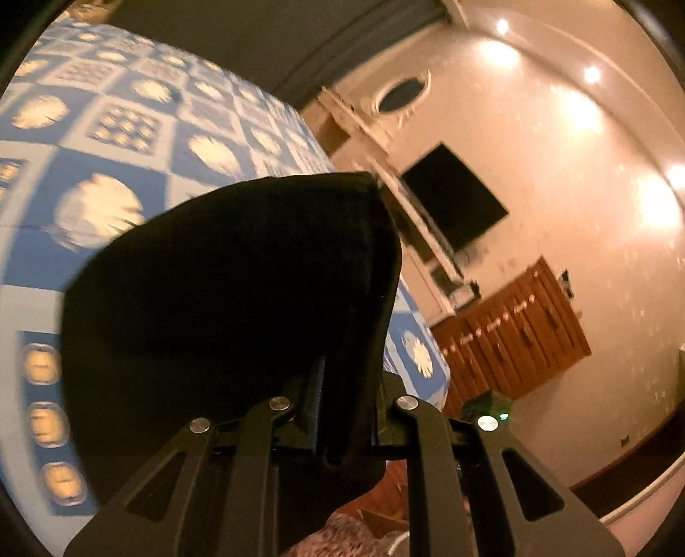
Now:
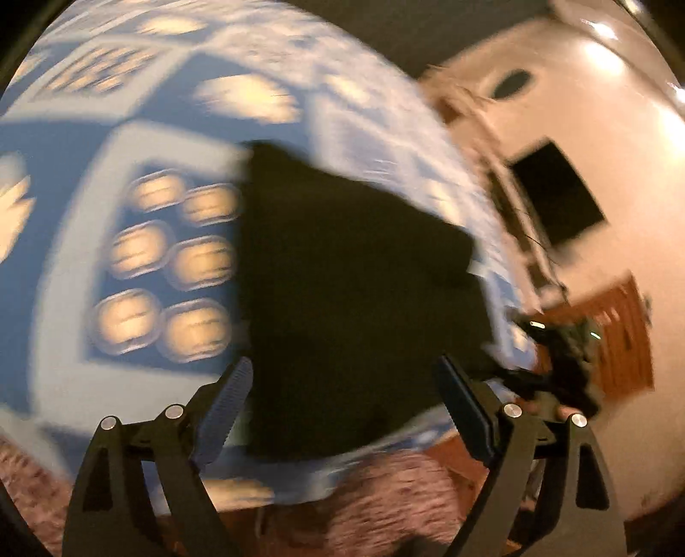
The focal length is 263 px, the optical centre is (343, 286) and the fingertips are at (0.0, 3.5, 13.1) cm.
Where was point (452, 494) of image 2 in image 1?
[367, 544]
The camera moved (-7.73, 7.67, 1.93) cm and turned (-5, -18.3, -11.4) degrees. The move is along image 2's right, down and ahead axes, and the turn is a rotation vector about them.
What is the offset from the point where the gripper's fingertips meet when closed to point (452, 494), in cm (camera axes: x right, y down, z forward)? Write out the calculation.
Same point in image 1: (367, 544)
Lens distortion: too large to triangulate
Estimated depth ~ 20.1 cm
Right of the camera ~ 12.0 cm
Down from the camera ~ 22.9 cm
From the fingertips = (right, down, depth) - fingertips = (12.0, 22.9, 20.1) - (0.0, 3.5, 13.1) = (12.0, 19.4, 7.0) cm
If I closed now, would that point be between the fingertips? no
